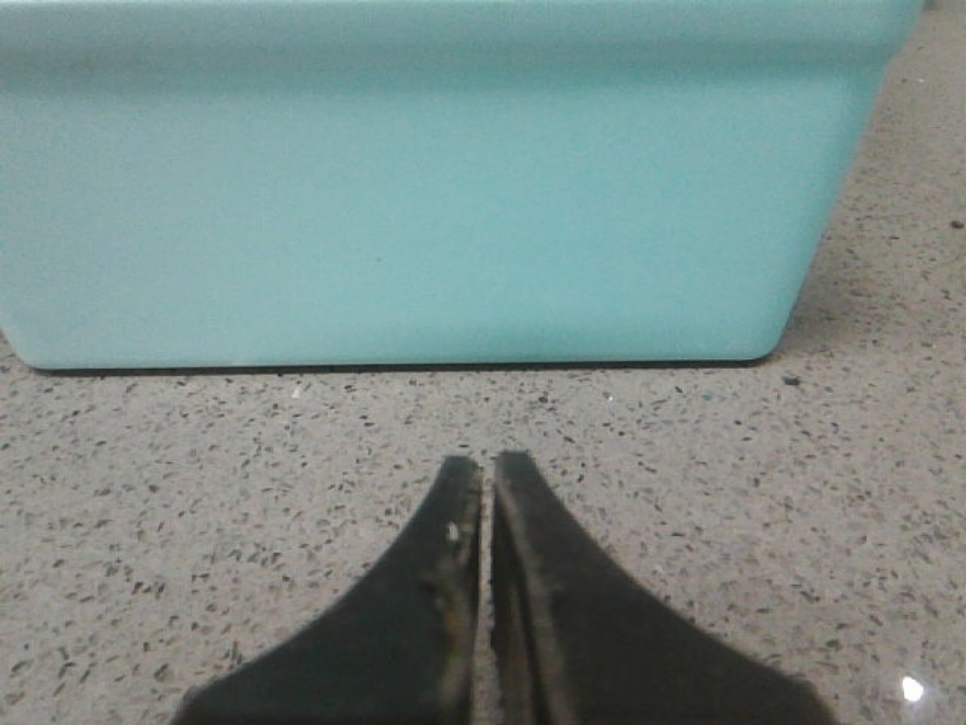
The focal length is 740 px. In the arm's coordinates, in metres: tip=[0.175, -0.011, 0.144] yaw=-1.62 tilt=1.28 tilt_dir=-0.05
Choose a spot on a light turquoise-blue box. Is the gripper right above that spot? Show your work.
Light turquoise-blue box: at (246, 182)
Spot straight below the gripper: (468, 696)
Offset right in the image: about -0.056 m
Offset up in the image: about 0.089 m
Image right, in the arm's axes = (cos(yaw), sin(yaw)) = (cos(-1.62), sin(-1.62)) = (-0.049, -0.999)
Image up, in the arm's axes = (-sin(yaw), cos(yaw)) = (0.999, -0.049)
Move = offset right * image right + offset up * image up = -0.056 * (-0.049, -0.999) + 0.089 * (0.999, -0.049) = (0.092, 0.052) m
New position = tip + move = (0.175, -0.011) + (0.092, 0.052) = (0.267, 0.041) m
Length of the move = sqrt(0.092^2 + 0.052^2) = 0.106 m
Lined up (within 0.02 m)? 0.106 >= 0.02, so no
